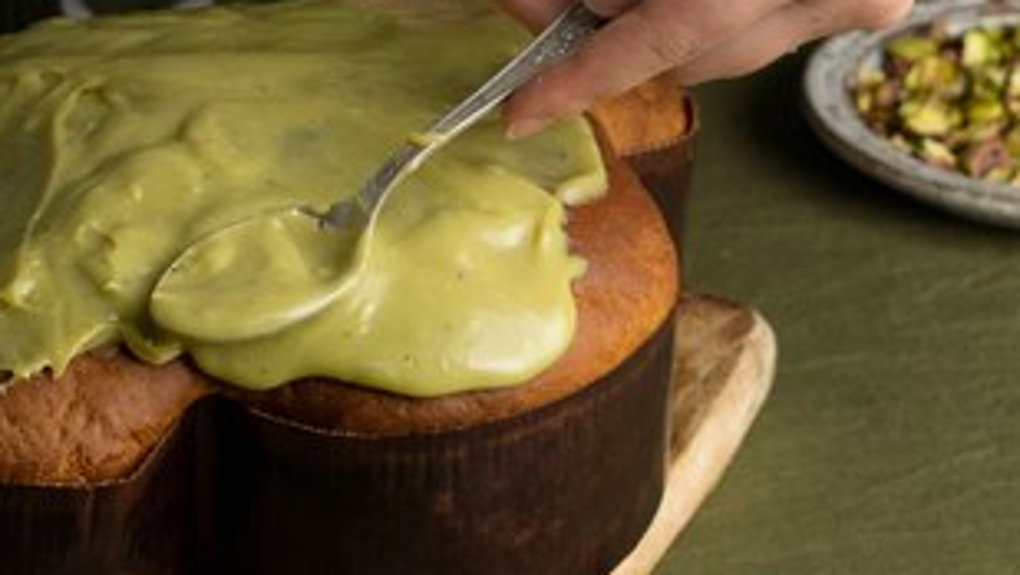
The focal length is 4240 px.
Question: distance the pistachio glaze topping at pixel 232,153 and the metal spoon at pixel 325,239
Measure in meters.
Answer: 0.044 meters

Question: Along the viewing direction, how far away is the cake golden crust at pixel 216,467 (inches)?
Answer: 39.4 inches

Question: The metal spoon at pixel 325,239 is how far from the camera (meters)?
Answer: 0.997 meters

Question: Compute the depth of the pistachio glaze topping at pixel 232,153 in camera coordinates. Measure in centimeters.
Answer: 103.0 centimeters

